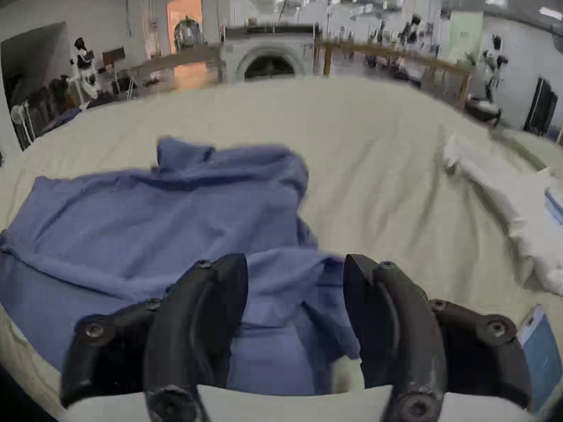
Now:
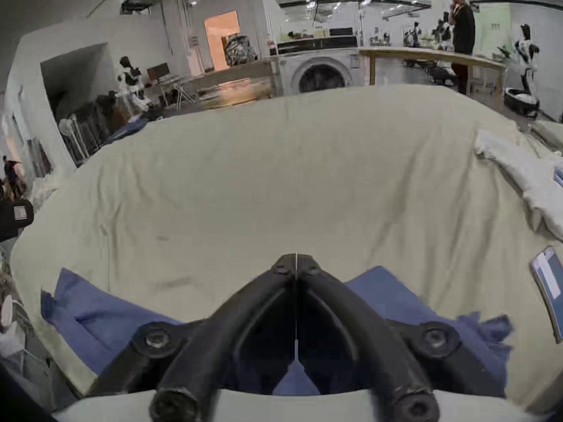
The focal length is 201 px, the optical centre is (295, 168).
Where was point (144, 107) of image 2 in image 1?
[93, 94]
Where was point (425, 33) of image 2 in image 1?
[391, 36]
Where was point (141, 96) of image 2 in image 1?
[92, 82]
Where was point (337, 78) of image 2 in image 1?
[288, 71]
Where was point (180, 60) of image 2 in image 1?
[138, 44]
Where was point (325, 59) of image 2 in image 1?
[277, 48]
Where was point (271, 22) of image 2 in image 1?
[235, 11]
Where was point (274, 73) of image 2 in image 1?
[221, 60]
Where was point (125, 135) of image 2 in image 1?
[56, 126]
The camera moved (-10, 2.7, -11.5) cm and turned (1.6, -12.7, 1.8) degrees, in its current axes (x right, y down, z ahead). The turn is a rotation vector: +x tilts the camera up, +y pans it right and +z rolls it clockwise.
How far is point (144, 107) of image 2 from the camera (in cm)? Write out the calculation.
Match in image 1: (93, 94)
Lens distortion: too large to triangulate
Depth ≈ 294.0 cm
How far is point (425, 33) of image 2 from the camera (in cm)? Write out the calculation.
Match in image 1: (391, 36)
Lens distortion: too large to triangulate
Depth ≈ 434.8 cm
